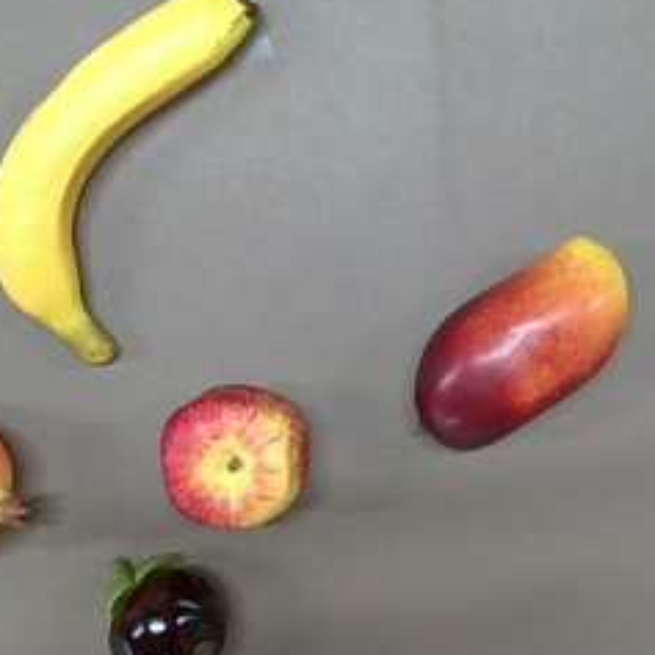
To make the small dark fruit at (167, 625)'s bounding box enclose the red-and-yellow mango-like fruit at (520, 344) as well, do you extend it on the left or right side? Right
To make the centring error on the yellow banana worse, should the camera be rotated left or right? Right
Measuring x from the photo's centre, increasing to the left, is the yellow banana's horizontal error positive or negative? Positive
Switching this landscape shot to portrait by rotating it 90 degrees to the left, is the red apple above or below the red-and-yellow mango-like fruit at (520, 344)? Below
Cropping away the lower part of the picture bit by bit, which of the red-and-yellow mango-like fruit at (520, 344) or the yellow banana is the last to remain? The yellow banana
